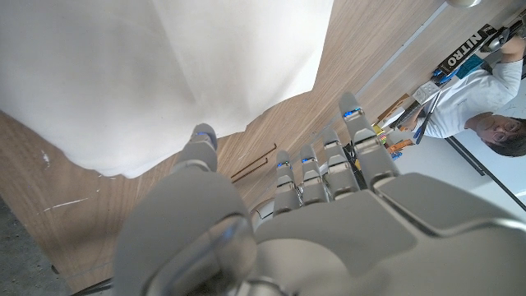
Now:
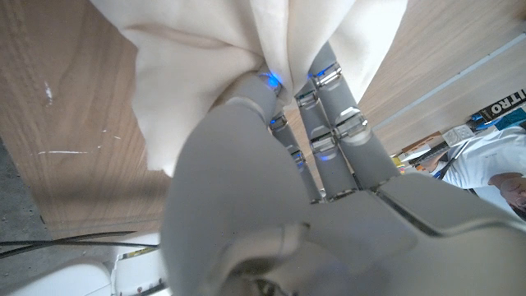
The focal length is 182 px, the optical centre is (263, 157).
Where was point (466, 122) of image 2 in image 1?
[430, 78]
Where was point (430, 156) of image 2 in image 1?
[407, 116]
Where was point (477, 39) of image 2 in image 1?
[407, 16]
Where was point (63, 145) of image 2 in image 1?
[65, 197]
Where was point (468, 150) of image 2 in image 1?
[441, 102]
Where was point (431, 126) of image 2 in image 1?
[395, 92]
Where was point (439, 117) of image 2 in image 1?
[400, 83]
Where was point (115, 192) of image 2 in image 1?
[120, 227]
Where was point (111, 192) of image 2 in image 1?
[116, 228]
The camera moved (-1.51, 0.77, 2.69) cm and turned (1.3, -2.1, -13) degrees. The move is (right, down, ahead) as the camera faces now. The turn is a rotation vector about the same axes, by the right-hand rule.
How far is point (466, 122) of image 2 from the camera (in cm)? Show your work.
Same point in image 1: (430, 78)
Lens distortion: small, but non-square pixels can throw off triangulation
Estimated depth ≈ 65.5 cm
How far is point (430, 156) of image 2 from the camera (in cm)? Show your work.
Same point in image 1: (407, 116)
Lens distortion: small
With the camera's turn undone = (407, 116) rotated by (-1.3, 2.1, 13) degrees = (423, 154)
Parallax in x = 423 - 430 = -7 px, too small to triangulate
Estimated depth ≈ 92.2 cm
